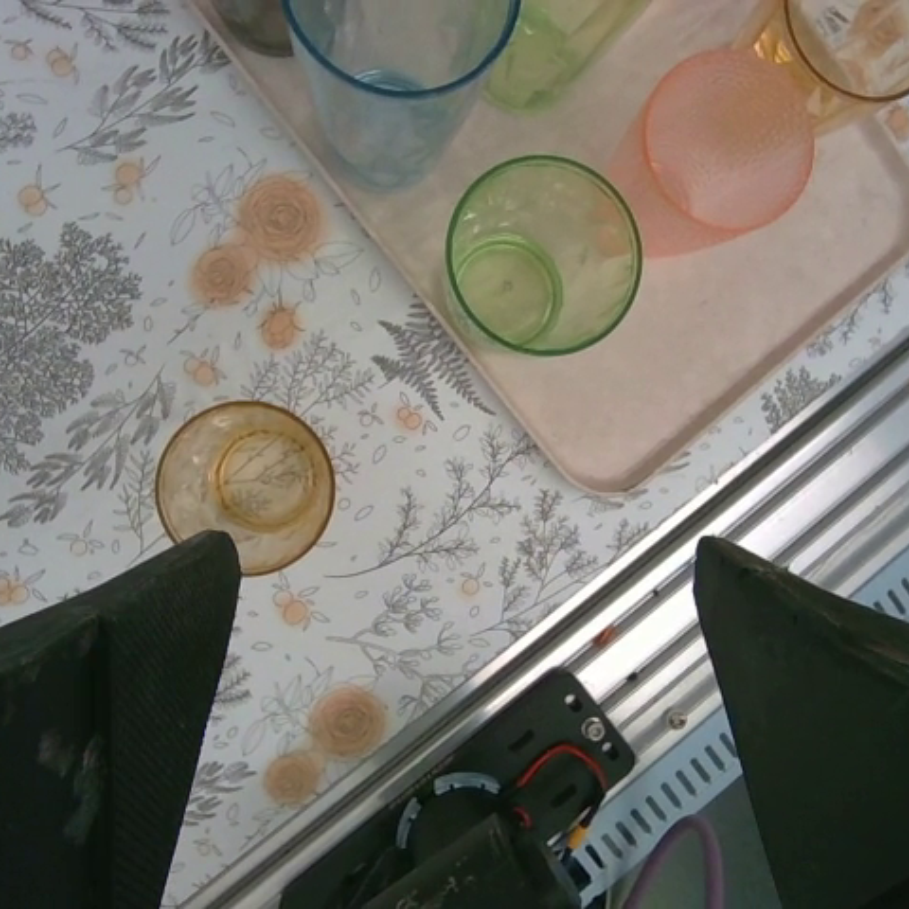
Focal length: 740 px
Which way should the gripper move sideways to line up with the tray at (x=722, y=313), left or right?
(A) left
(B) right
B
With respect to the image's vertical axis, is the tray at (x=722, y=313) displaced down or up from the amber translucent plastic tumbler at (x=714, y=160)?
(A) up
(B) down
B
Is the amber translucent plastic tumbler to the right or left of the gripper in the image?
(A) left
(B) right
B
